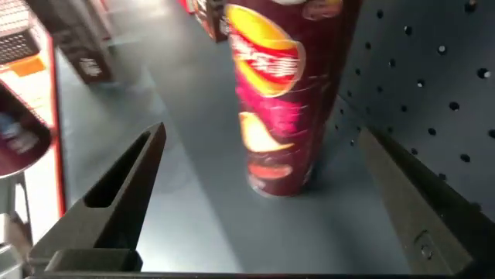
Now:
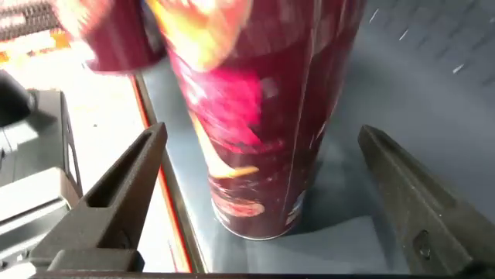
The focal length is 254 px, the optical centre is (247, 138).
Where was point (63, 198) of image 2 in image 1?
[7, 243]
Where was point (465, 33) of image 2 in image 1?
hidden
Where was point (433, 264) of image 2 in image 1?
on the gripper
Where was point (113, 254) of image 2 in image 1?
on the gripper
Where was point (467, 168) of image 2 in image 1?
[328, 222]
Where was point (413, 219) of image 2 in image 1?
on the gripper
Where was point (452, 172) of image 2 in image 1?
[313, 226]
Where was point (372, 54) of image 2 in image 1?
hidden
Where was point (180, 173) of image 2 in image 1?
hidden
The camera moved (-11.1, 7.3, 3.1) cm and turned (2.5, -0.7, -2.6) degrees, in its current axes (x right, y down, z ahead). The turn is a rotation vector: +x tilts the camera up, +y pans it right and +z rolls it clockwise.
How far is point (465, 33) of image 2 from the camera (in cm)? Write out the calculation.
In image 1: hidden, so can't triangulate
Depth by eye ≈ 23.1 cm
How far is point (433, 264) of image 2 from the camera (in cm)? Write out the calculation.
In image 1: it moves with the camera, so can't triangulate
Depth by eye ≈ 7.4 cm
